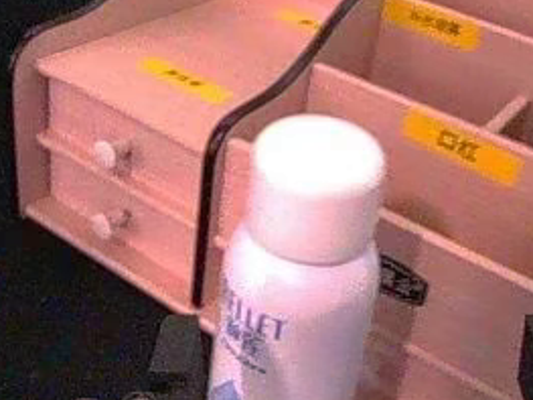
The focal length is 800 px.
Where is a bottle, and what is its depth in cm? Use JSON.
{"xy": [288, 309], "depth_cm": 20.6}
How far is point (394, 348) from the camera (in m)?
0.294
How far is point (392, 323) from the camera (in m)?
0.292
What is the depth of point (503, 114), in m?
0.341
